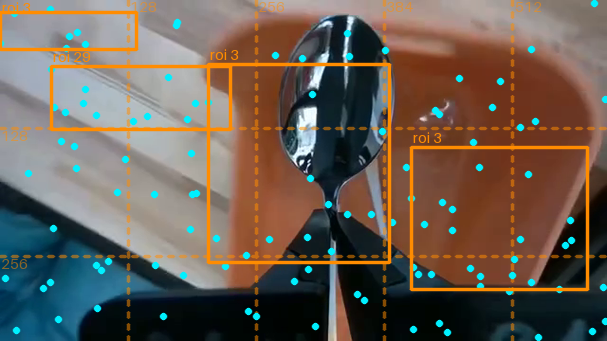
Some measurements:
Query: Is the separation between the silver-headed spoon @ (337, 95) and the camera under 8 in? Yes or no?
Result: yes
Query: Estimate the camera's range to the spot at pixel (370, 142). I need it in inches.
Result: 3.9
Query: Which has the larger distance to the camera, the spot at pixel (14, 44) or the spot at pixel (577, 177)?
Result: spot at pixel (14, 44)
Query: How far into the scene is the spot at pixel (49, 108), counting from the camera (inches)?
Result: 9.5
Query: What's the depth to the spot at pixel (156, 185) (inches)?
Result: 9.5
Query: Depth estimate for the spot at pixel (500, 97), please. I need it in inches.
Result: 6.5
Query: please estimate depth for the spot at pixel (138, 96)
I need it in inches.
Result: 8.6
